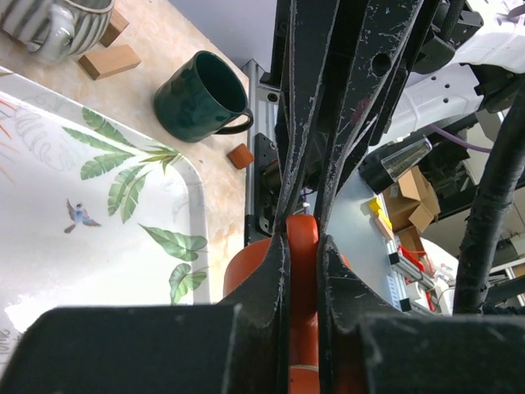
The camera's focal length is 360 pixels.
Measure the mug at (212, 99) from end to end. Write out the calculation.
Physical size: about 11.3 cm
Edge pixels: (174, 136), (236, 77)
Apparent size = sqrt((236 - 174)^2 + (136 - 77)^2) = 86 px
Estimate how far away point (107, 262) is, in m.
0.303
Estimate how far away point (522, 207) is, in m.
4.240
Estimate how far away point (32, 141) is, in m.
0.294
